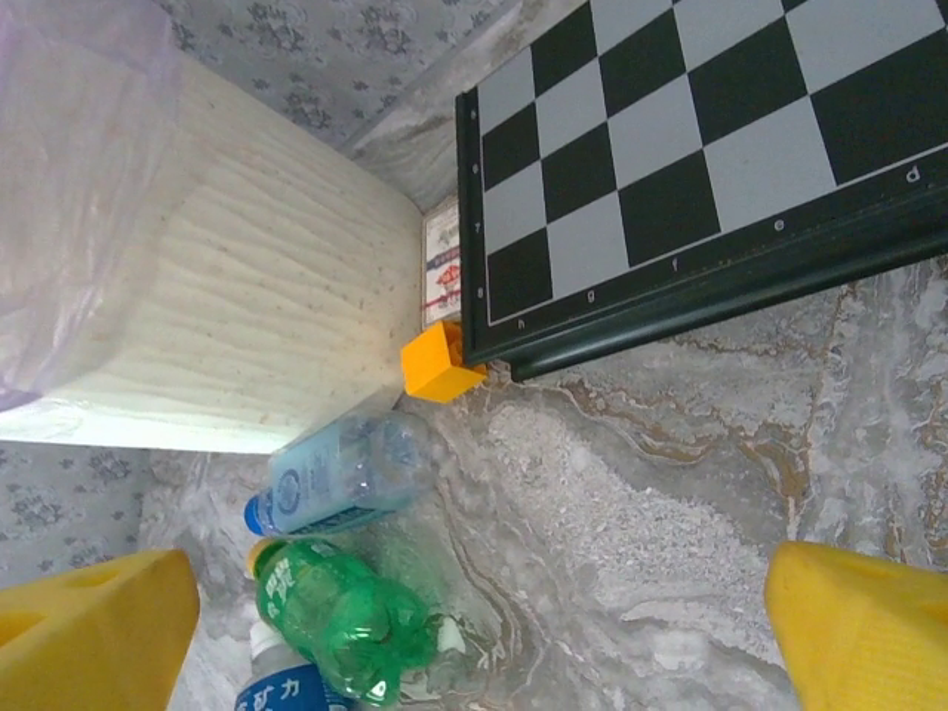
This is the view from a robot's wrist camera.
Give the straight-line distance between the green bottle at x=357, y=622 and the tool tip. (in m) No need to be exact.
0.23 meters

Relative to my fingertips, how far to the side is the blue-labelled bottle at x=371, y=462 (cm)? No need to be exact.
left: 6 centimeters

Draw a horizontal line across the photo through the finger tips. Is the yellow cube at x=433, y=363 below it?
no

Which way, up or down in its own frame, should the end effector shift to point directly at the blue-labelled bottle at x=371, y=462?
down

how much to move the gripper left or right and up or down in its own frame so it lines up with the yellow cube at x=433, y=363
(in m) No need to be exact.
left: 0.02 meters, down: 0.07 meters

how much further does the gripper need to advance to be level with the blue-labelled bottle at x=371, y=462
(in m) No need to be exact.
0.20 meters

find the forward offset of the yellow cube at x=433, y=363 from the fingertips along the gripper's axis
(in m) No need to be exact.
0.23 meters

